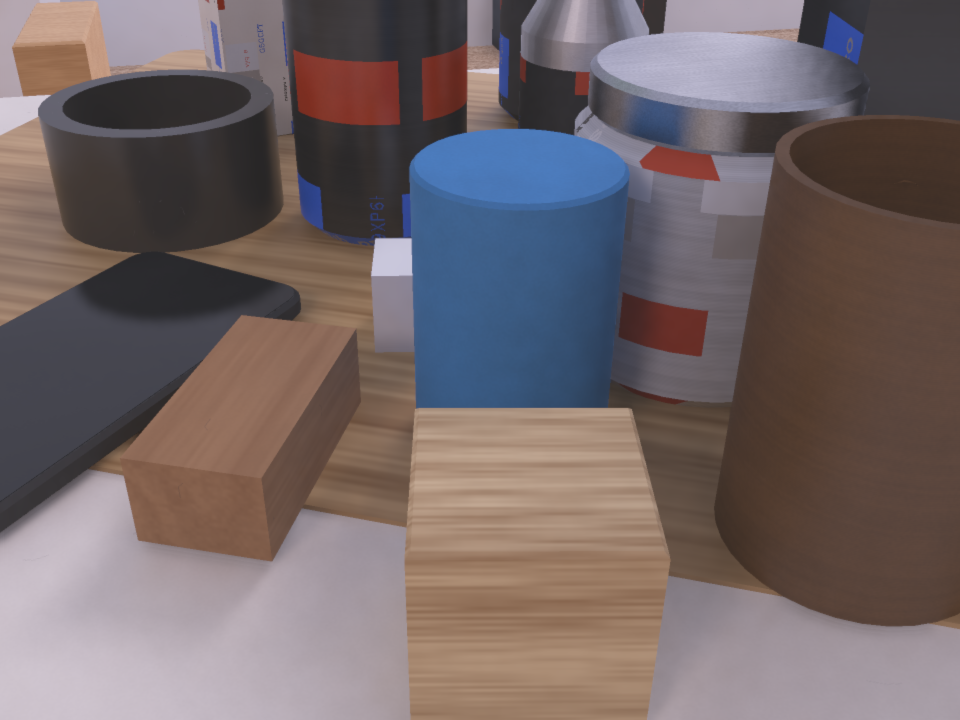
<question>Farther one, the spot at column 665, row 262 or the cylinder at column 516, row 269?</question>
<answer>The spot at column 665, row 262.</answer>
<question>How far is the block at column 244, row 438 from me, looking through this camera?</question>
<answer>Approx. 9.8 inches.</answer>
<question>How far is the mug at column 853, row 376 from the block at column 244, row 438?</question>
<answer>Approx. 5.7 inches.</answer>
<question>Which lies at the greater depth: the spot at column 363, row 116 or the mug at column 853, row 376?</question>
<answer>The spot at column 363, row 116.</answer>
<question>Which is closest to the camera between the spot at column 194, row 258 and the spot at column 618, row 317?</question>
<answer>The spot at column 618, row 317.</answer>
<question>Depth reading at the spot at column 807, row 371?</question>
<answer>Approx. 8.4 inches.</answer>
<question>How far off is the cylinder at column 516, row 269 from the spot at column 807, row 371?</question>
<answer>Approx. 2.8 inches.</answer>
<question>Find the depth of the spot at column 186, row 279.</question>
<answer>Approx. 14.3 inches.</answer>
